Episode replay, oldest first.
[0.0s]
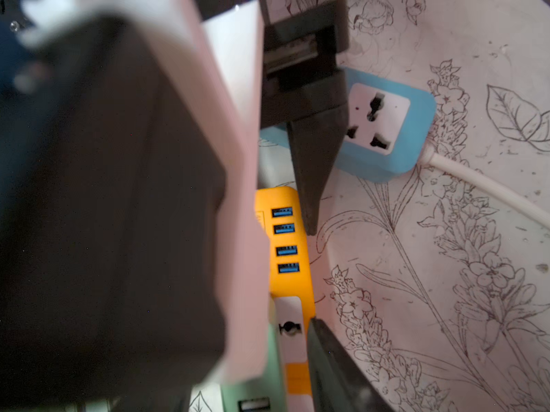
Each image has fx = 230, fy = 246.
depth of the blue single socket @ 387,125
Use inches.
5.7 in.
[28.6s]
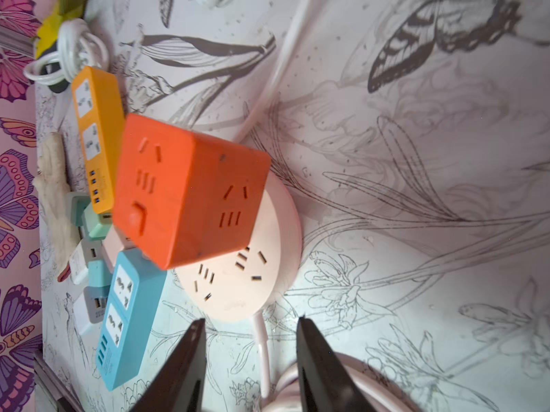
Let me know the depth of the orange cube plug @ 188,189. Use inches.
3.7 in.
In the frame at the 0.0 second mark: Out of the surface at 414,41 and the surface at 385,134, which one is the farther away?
The surface at 414,41.
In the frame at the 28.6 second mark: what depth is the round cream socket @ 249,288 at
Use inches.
5.8 in.
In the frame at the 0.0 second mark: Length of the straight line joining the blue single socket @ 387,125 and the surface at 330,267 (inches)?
3.6 in.
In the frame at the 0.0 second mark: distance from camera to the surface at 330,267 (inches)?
6.6 in.
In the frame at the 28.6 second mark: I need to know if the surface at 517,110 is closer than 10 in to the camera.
Yes.
